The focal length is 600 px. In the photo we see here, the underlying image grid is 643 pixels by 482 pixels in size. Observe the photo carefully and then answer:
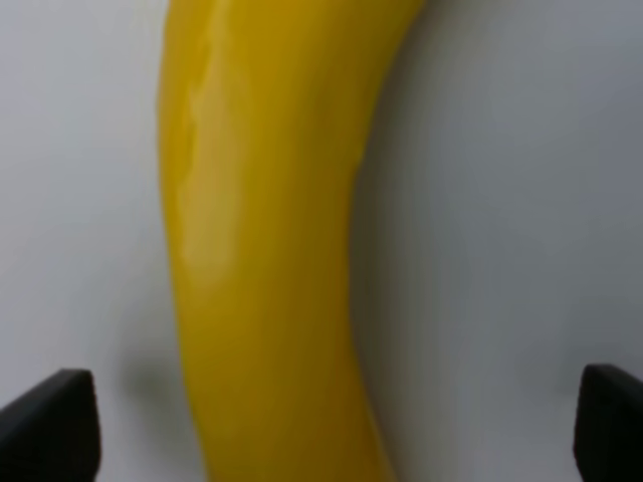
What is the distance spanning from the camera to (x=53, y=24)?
121 mm

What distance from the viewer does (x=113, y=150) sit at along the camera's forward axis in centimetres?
12.6

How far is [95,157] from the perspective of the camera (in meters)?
0.127

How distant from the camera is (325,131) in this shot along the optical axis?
0.312 ft

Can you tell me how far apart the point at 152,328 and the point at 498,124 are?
0.283ft

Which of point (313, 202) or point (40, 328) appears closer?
point (313, 202)

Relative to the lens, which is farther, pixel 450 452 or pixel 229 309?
pixel 450 452

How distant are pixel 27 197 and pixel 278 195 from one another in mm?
65

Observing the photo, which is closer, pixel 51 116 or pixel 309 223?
pixel 309 223

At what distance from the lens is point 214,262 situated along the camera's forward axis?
96 millimetres

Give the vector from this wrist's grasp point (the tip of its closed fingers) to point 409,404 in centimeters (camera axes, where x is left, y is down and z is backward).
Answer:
(-1.5, 0.5, -1.8)

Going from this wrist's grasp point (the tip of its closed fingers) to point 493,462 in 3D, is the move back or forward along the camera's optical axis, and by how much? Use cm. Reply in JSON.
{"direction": "forward", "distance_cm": 2.1}

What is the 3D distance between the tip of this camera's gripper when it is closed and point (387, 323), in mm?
21

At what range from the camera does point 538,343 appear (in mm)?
134

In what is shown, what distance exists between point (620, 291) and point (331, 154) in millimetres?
76

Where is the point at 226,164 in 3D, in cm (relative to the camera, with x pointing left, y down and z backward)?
(1.4, -1.2, -9.2)

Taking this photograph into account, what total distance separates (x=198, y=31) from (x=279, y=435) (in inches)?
2.63

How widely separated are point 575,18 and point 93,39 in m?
0.094

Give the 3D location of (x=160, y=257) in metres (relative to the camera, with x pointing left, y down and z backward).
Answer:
(0.035, 0.003, -0.132)

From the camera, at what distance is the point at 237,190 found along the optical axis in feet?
0.305

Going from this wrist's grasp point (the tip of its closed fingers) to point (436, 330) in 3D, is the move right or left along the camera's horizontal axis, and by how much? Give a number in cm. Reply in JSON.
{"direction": "right", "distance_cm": 2.1}

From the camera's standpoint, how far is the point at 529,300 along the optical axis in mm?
132

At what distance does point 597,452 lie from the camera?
112mm

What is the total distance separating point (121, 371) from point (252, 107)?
77 millimetres

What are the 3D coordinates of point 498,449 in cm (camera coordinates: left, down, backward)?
(-4.1, 4.7, -14.0)
